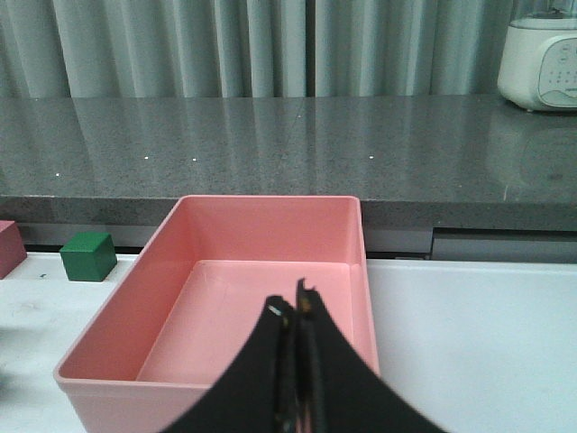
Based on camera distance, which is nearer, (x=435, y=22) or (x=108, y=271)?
(x=108, y=271)

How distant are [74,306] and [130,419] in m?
0.273

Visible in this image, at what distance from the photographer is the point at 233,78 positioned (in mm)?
1196

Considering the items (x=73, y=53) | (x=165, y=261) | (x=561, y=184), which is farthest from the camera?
(x=73, y=53)

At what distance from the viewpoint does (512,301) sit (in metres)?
0.541

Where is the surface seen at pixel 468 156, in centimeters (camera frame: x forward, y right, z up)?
(73.3, 30.0, 8.1)

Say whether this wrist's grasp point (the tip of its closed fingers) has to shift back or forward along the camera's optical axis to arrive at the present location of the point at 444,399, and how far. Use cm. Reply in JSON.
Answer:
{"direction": "forward", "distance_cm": 30.4}

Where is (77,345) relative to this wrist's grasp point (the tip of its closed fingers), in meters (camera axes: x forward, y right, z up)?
(0.239, -0.168, -0.079)

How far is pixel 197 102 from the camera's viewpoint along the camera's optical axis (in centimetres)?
115.9

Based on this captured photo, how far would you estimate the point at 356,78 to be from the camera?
3.821 ft

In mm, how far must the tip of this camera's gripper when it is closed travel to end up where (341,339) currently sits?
29

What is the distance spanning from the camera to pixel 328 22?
1099 millimetres

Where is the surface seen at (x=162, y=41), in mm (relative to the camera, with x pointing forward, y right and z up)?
(1198, -329, 440)

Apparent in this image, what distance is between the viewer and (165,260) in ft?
1.730

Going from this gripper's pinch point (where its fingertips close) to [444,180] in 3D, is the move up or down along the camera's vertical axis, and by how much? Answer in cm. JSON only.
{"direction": "up", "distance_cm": 6.8}

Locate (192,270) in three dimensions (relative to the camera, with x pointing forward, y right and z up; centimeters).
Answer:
(61.5, -12.9, -8.9)

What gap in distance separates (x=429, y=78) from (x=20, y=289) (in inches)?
40.32

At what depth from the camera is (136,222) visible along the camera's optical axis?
0.644 meters

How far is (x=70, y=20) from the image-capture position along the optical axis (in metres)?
1.155

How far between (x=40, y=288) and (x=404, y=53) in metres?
0.962

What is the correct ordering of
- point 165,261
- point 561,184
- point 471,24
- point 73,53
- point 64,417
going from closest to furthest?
point 64,417 < point 165,261 < point 561,184 < point 471,24 < point 73,53

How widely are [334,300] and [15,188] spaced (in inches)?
19.69

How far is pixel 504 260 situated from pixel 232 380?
634mm

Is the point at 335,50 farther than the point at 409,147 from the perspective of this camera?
Yes

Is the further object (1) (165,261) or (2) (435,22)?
(2) (435,22)

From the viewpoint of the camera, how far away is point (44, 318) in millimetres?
545
